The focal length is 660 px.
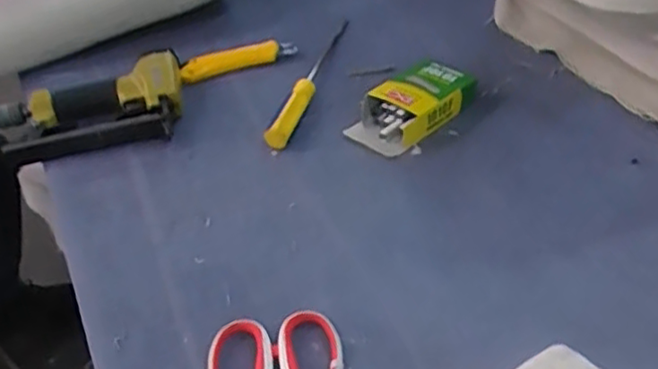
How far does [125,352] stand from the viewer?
0.529 metres

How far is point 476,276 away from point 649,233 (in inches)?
6.79

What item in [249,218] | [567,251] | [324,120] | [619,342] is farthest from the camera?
[324,120]

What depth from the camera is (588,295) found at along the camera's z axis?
543mm

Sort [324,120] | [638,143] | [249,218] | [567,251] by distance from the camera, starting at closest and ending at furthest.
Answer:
[567,251] → [249,218] → [638,143] → [324,120]

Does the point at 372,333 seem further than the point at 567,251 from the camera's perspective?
No

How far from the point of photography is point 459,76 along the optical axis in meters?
0.785

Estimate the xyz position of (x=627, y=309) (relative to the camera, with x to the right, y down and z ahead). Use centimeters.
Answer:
(24.1, 10.1, 53.4)

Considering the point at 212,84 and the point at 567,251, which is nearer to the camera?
the point at 567,251

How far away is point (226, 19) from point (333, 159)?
31.8cm

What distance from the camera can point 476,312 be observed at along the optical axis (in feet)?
1.733

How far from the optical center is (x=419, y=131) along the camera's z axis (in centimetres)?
72.7

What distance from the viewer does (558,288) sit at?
1.790ft

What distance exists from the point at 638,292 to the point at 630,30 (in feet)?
1.042

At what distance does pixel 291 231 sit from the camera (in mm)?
618

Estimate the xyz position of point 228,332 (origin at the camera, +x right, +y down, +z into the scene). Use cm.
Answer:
(-8.0, 11.7, 52.2)

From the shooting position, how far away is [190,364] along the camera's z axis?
0.509m

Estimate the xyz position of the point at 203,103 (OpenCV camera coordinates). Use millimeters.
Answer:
(-147, -95, 777)

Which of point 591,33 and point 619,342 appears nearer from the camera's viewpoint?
point 619,342

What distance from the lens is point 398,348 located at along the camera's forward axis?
0.507 m

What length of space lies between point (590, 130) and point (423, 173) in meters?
0.201

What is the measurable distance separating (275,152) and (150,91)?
0.527 ft

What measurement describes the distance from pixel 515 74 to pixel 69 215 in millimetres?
554
